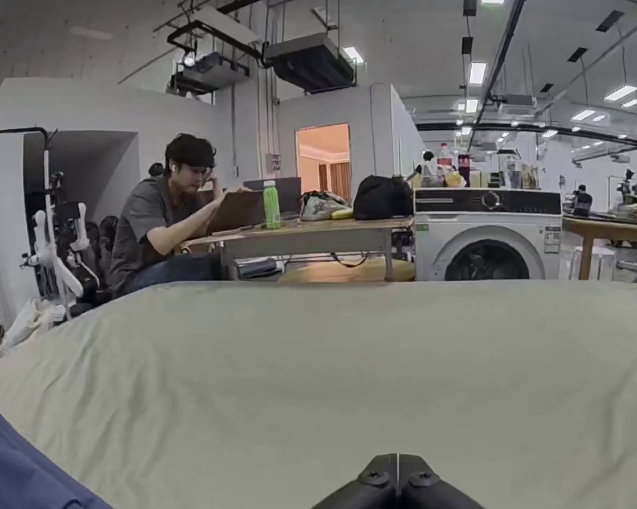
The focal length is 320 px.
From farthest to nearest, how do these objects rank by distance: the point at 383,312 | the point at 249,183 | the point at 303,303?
the point at 249,183 → the point at 303,303 → the point at 383,312

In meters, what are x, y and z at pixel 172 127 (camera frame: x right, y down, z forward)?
(-2.524, -2.186, 5.028)

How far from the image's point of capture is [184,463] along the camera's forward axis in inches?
10.95

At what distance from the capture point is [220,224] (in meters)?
1.30

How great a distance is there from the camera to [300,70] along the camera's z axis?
5010 millimetres

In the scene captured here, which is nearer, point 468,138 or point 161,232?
point 161,232

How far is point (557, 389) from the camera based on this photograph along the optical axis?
11.53 inches

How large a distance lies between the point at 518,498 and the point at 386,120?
249.87 inches

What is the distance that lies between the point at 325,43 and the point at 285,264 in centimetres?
408.5

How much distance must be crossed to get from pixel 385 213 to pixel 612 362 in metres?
0.93

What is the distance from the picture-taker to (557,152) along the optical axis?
232.55 inches

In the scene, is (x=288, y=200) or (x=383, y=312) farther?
(x=288, y=200)

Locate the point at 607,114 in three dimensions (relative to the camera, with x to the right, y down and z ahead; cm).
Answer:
(637.4, -382.2, 515.7)

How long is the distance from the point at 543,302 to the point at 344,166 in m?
6.21

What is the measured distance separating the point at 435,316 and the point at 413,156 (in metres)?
7.46

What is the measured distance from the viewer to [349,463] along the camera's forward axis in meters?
0.26

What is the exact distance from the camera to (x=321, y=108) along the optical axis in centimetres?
608.3

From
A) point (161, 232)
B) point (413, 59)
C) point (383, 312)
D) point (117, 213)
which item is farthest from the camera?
point (413, 59)

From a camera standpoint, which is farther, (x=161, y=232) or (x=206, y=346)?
(x=161, y=232)

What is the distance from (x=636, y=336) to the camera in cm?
36.5

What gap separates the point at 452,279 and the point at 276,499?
1.14 meters

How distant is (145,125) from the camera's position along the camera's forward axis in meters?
4.53

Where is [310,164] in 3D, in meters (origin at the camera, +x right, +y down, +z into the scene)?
(-0.220, -1.866, 6.698)
